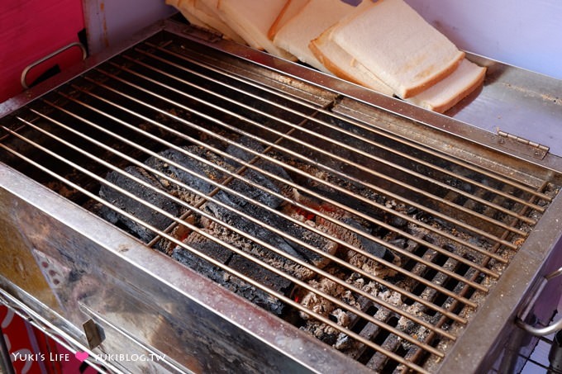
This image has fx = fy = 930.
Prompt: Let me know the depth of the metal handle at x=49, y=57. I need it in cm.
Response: Approx. 106.2 cm.

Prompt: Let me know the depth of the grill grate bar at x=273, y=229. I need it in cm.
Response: Approx. 88.9 cm.

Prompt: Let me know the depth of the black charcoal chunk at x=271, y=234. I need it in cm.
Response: Approx. 93.0 cm.

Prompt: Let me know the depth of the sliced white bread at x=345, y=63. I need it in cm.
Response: Approx. 110.4 cm.

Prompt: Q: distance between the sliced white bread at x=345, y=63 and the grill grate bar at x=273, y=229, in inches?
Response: Approx. 11.7 in.

